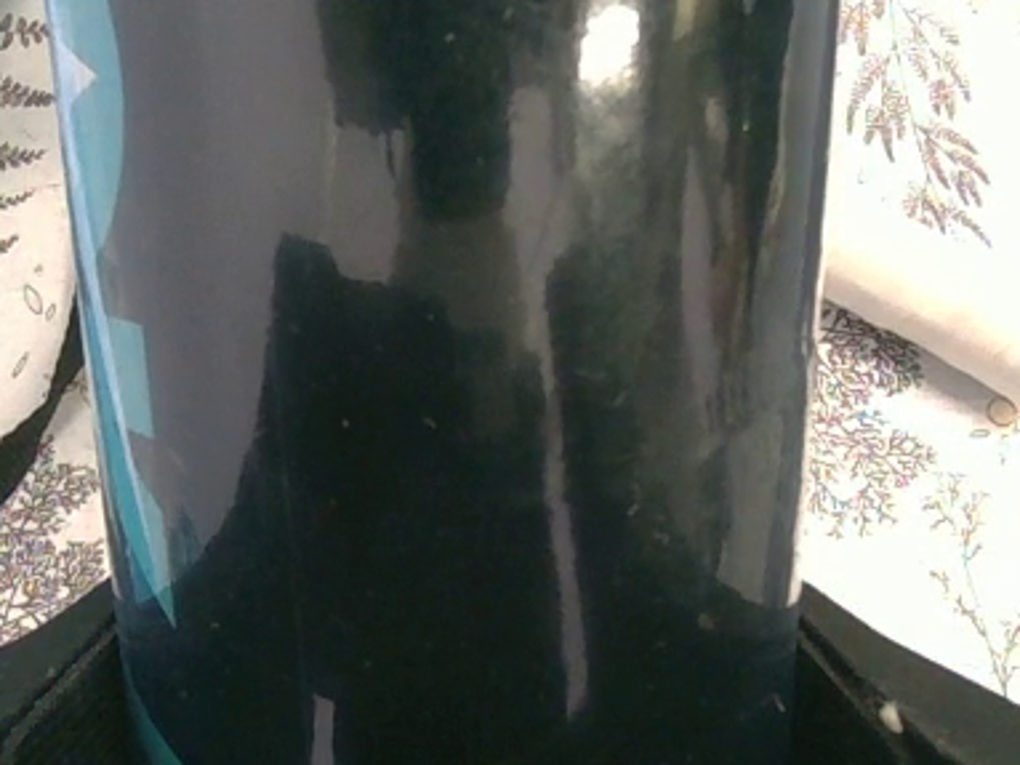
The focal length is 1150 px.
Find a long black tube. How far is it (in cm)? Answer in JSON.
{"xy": [446, 59], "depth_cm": 7.1}
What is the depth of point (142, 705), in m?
0.098
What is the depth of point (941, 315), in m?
0.270
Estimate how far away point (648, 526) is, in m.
0.083
